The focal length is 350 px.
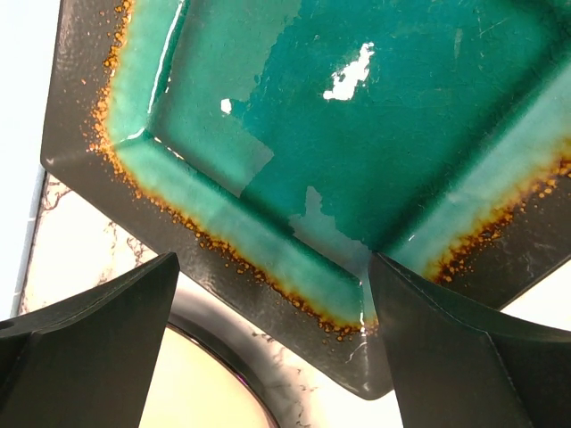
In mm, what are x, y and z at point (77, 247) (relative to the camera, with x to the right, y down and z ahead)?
(-140, 19, 230)

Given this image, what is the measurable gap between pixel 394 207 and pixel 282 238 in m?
0.051

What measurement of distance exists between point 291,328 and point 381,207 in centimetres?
6.8

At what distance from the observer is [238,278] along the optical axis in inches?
6.24

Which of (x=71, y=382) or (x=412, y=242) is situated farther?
(x=412, y=242)

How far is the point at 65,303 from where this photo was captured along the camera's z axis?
0.299 ft

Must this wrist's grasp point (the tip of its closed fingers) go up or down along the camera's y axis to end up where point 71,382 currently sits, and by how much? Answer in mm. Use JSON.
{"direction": "down", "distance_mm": 19}

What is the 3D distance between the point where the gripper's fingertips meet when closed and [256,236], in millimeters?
17

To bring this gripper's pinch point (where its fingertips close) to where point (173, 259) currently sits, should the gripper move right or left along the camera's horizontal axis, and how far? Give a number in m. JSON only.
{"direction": "left", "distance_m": 0.041}

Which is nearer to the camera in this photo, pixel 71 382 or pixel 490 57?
pixel 71 382

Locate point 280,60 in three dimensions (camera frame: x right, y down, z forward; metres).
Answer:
(-0.003, -0.060, 0.132)

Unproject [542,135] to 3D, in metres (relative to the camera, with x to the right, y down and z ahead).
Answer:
(0.083, -0.027, 0.112)

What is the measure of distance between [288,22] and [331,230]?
0.083m

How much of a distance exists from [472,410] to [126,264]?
0.207 m

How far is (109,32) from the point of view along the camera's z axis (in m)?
0.140

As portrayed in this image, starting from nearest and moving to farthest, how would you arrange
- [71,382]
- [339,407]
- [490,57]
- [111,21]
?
[71,382]
[490,57]
[111,21]
[339,407]

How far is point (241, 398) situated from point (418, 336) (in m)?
0.164

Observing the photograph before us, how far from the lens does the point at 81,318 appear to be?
0.082 meters

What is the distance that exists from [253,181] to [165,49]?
0.216ft

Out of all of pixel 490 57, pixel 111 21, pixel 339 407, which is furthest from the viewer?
pixel 339 407

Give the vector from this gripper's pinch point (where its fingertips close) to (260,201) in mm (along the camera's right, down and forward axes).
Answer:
(-6, -26, 8)

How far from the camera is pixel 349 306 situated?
0.158m

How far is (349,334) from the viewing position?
0.512 ft

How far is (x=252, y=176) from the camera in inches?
6.07

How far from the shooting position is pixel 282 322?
0.159 metres

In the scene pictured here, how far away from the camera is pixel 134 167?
6.22 inches

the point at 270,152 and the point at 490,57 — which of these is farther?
the point at 270,152
